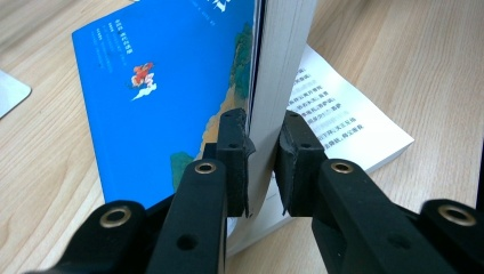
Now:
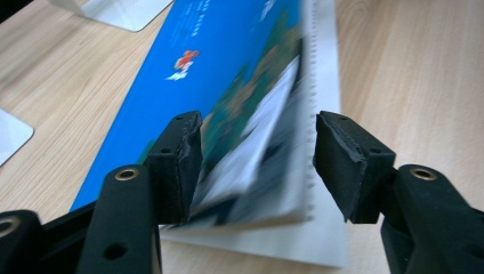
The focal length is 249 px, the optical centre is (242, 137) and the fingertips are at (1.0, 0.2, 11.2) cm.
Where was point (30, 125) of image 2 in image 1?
[27, 84]
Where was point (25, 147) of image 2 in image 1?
[22, 105]
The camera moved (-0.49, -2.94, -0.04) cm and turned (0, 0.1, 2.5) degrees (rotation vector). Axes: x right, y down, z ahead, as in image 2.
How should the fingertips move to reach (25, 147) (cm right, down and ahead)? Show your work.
Same point in image 1: (22, 105)
Lens distortion: small
With the camera's turn undone = (22, 105) rotated by (0, -0.1, -2.5) degrees = (20, 115)
Parallax in y = 115 - 147 = -32 px
Pixels from centre = 115 - 137 = -22 px
Depth = (focal length * move down - pixels from centre * move ahead) / parallax = (249 * (-2.94) - (-22) * (-0.04)) / (-32) = (-732.06 - 0.88) / (-32) = -732.94 / (-32) = 22.9 cm
Right of the camera: about -20.2 cm
Down from the camera: about 1.0 cm
From the fingertips = (right, down, depth) - fingertips = (-20.2, 1.0, 22.9) - (1.0, 0.2, 11.2) = (-21.2, 0.8, 11.7) cm
Would the fingertips close on that exact spot? no
